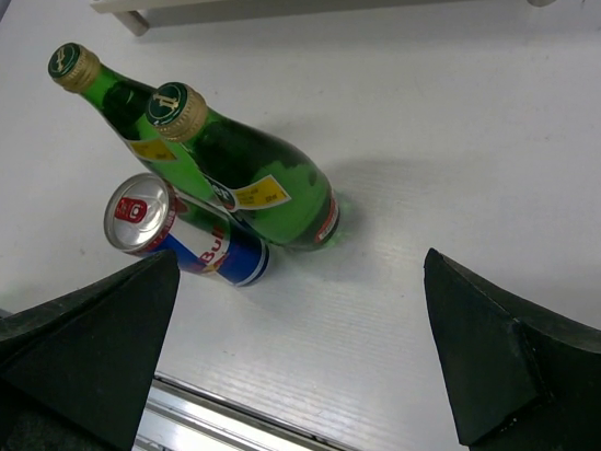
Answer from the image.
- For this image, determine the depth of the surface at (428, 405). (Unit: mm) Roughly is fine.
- about 292 millimetres
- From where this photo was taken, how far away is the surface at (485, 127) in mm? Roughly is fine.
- about 330 millimetres
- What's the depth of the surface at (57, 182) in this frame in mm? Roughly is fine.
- about 522 millimetres
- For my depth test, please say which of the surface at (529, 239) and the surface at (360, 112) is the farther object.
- the surface at (360, 112)
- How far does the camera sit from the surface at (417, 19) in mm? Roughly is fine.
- about 384 millimetres
